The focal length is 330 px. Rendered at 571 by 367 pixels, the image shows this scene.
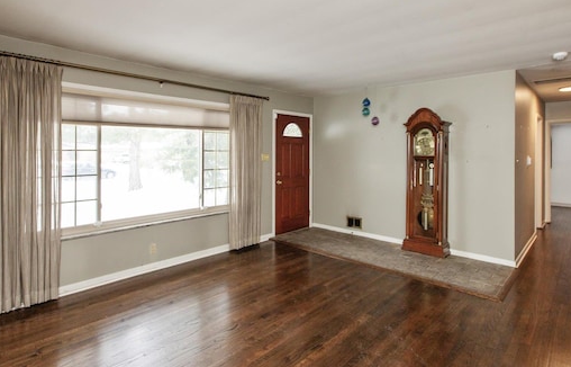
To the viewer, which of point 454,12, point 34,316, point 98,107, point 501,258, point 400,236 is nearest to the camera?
point 454,12

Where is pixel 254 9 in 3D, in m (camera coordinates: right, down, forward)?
(-0.22, -1.26, 2.34)

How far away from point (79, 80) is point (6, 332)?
2.32 meters

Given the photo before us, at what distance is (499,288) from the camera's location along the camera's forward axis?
3.56 m

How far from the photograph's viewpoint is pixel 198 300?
3298mm

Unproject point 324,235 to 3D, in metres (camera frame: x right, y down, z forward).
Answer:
(0.65, 0.87, 5.68)

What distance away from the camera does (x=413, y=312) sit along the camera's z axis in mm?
3117

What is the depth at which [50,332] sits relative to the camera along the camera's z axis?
269cm

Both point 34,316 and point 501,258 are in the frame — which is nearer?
point 34,316

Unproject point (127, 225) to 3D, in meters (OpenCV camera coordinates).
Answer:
(-1.83, 0.48, 3.85)

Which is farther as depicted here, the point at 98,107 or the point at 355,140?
the point at 355,140

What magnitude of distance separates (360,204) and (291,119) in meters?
1.86

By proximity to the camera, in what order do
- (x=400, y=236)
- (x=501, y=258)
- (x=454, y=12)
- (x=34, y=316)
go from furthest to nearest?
(x=400, y=236), (x=501, y=258), (x=34, y=316), (x=454, y=12)

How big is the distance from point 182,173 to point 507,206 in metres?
4.17

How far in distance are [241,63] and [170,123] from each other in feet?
3.95

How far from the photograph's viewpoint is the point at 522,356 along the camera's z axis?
2.48 meters

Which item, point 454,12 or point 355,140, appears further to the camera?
point 355,140

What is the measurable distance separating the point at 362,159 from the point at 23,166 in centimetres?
452

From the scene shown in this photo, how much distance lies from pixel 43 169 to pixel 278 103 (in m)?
3.45

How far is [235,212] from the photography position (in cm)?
482

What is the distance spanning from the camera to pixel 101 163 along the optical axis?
362 centimetres

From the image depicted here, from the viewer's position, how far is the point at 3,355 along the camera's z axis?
2392 millimetres

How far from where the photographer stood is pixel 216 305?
126 inches
